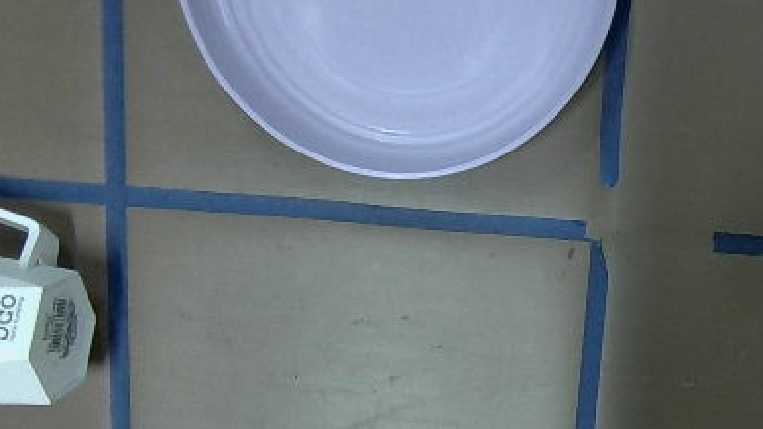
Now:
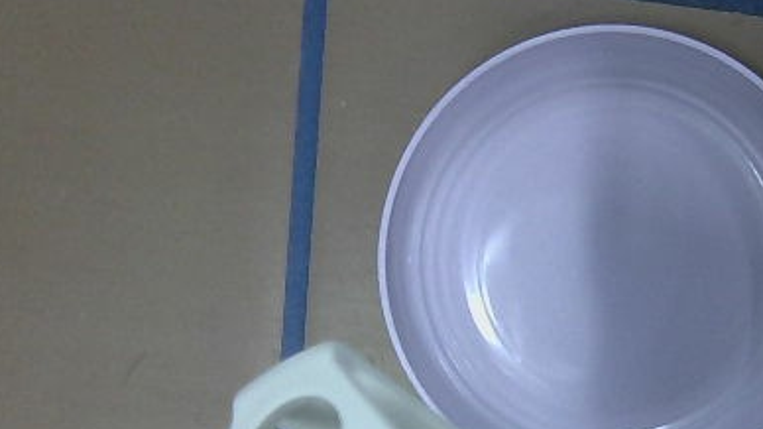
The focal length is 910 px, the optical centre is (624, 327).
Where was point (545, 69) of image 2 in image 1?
out of view
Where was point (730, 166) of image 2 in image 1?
out of view
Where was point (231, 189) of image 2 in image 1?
out of view
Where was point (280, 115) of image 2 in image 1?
out of view
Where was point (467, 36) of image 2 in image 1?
out of view
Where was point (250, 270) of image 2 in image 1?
out of view
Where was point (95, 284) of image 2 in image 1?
out of view
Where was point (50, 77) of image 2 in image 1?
out of view
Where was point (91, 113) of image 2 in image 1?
out of view
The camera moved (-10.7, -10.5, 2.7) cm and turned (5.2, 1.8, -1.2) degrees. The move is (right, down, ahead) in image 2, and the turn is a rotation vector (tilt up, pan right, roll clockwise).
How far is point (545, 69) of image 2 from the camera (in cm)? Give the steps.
Same point in image 1: out of view, so can't triangulate
Depth by eye ~ 38.4 cm
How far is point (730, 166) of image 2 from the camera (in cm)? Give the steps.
Same point in image 1: out of view, so can't triangulate
Depth by eye ~ 40.0 cm
